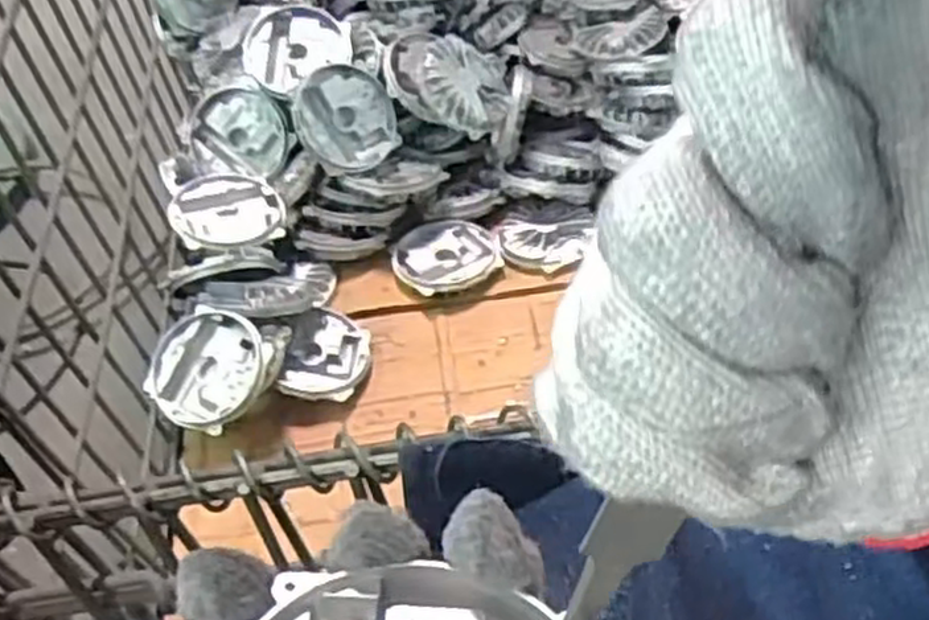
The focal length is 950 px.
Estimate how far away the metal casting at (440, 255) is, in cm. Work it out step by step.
Opposite edges: (389, 259), (503, 259)
Physical size ≈ 11.9 cm
Size in the image = 503 − 389 = 114 px
Depth = focal length × physical size ÷ size in the image = 950 × 11.9 ÷ 114 = 99.2 cm
